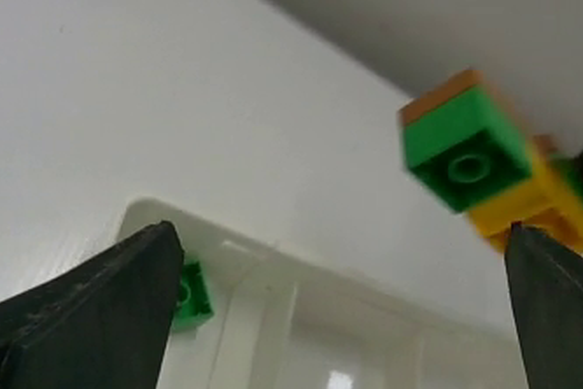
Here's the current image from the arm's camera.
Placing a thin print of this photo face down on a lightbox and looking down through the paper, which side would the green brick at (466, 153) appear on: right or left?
Left
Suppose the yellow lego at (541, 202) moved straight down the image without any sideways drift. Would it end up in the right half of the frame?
Yes
